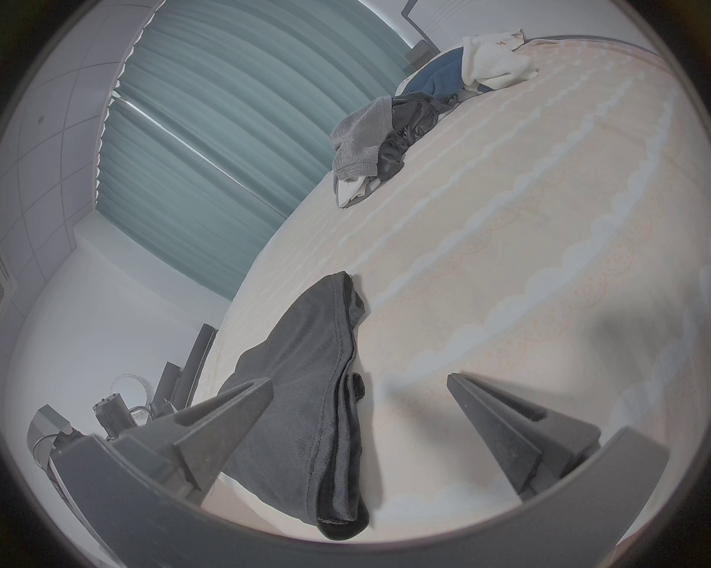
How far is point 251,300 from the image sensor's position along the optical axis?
65.1 cm

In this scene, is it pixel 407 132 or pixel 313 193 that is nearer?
pixel 407 132

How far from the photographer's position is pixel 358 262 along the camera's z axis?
0.23 metres

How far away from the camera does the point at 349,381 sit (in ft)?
0.43

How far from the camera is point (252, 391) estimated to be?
7.3cm

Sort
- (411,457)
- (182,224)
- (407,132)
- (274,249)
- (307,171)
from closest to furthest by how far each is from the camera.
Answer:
(411,457) < (407,132) < (274,249) < (307,171) < (182,224)

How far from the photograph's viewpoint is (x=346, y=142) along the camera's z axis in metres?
0.29

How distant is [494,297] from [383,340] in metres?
0.08

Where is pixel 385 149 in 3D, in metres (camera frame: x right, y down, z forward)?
(0.054, -0.239, 0.298)

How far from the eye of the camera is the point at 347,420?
0.11m

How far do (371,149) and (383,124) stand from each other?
0.257 feet

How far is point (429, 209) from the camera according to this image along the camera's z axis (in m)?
0.19

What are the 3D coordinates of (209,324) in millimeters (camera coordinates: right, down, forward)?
(-1869, 513, 2085)

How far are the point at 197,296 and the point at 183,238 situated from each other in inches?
31.46

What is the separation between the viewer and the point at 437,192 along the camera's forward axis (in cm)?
18.9

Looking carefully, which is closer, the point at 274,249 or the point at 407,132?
the point at 407,132

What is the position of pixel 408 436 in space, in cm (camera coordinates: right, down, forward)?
(3.0, 8.7, 9.0)

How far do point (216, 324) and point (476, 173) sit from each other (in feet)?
9.35

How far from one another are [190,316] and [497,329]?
9.401ft

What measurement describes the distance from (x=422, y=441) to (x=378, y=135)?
0.42 m

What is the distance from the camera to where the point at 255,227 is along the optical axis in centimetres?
172.4

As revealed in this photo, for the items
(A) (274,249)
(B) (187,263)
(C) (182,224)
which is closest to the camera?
(A) (274,249)
